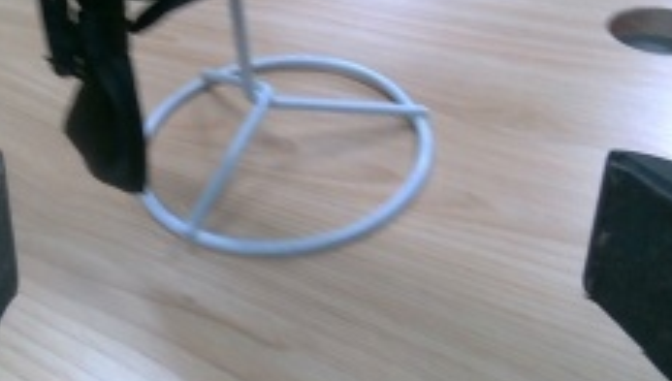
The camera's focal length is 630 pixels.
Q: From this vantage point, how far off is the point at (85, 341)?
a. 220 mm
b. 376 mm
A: a
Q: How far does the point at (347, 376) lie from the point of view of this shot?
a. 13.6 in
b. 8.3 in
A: b
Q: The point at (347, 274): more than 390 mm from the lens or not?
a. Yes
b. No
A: b
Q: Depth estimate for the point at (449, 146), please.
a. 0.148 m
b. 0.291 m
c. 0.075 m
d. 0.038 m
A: b
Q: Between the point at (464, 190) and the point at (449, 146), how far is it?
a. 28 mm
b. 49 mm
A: a
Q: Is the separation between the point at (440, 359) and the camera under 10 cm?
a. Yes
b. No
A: b
